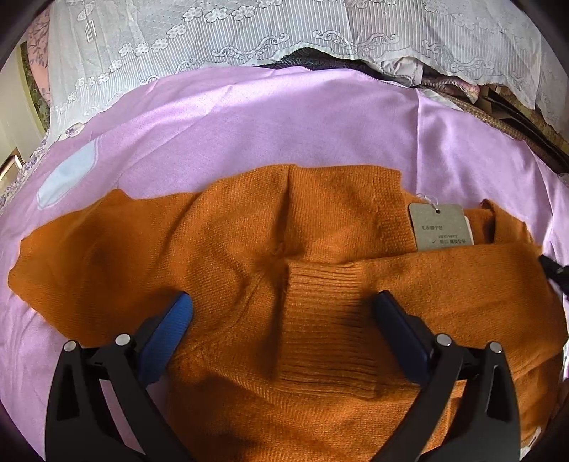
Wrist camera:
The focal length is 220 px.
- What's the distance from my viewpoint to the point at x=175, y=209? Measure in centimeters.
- 13.4 cm
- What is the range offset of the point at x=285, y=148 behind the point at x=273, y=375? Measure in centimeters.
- 11.7 cm
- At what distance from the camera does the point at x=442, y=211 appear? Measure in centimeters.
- 12.4 cm
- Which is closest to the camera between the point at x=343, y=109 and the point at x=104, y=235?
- The point at x=104, y=235
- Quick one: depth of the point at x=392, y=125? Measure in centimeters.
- 21.0 cm
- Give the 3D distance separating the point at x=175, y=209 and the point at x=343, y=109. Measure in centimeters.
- 21.9 cm
